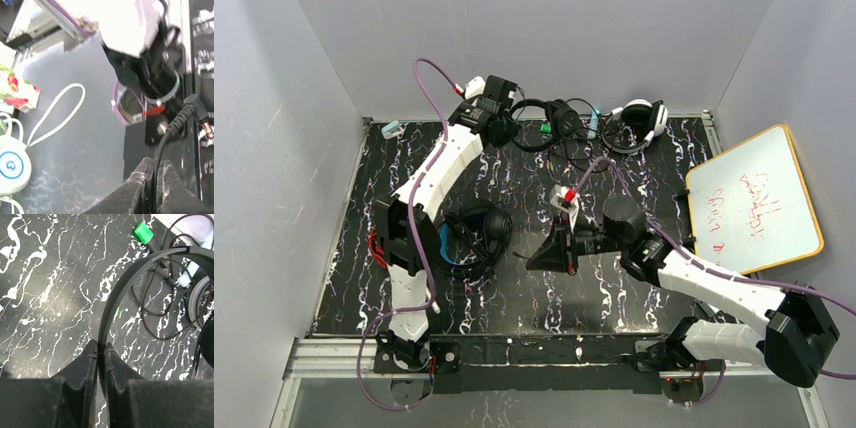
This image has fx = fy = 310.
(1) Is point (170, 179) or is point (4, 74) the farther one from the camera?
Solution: point (4, 74)
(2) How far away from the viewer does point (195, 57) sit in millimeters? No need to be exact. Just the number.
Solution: 505
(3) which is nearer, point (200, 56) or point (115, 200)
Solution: point (115, 200)
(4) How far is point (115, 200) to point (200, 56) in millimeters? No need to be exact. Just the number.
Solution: 449
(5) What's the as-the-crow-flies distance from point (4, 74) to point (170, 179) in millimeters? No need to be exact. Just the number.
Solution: 667
